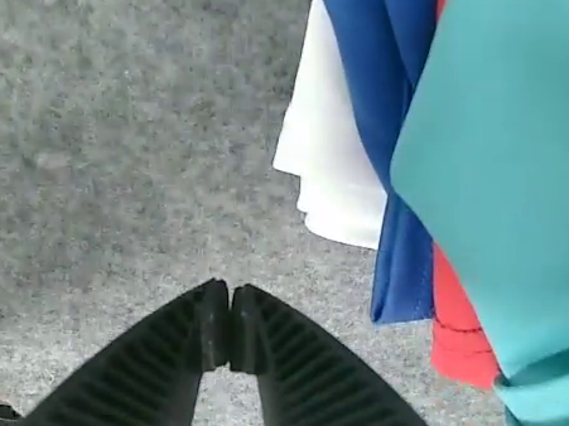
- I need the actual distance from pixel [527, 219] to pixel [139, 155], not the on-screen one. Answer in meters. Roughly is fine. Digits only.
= 0.12
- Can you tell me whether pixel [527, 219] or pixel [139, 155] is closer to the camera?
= pixel [527, 219]
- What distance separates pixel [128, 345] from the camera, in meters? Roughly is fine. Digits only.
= 0.10
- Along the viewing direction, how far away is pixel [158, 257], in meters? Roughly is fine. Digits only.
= 0.20
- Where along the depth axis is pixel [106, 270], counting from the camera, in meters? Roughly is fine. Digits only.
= 0.21
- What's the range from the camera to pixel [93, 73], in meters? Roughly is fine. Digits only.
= 0.18
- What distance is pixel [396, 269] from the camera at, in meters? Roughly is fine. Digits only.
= 0.16
